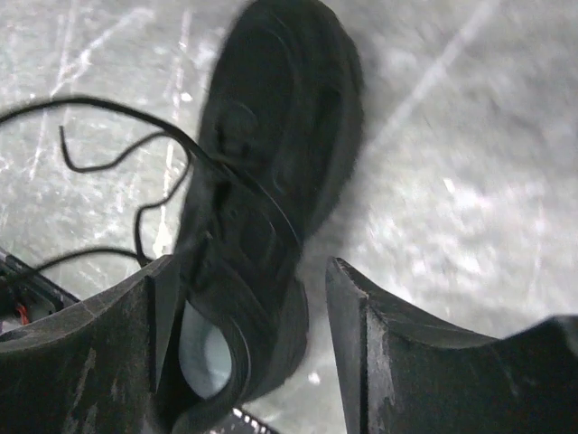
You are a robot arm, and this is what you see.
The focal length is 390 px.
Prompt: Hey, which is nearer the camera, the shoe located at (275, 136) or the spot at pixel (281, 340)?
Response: It looks like the shoe located at (275, 136) is nearer.

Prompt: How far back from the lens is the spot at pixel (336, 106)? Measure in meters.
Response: Roughly 0.216 m from the viewpoint.

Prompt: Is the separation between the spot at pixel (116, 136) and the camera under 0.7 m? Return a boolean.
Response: true

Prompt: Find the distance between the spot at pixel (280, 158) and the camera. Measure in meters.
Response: Its depth is about 0.209 m.

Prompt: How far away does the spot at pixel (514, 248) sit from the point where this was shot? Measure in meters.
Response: 0.229 m.

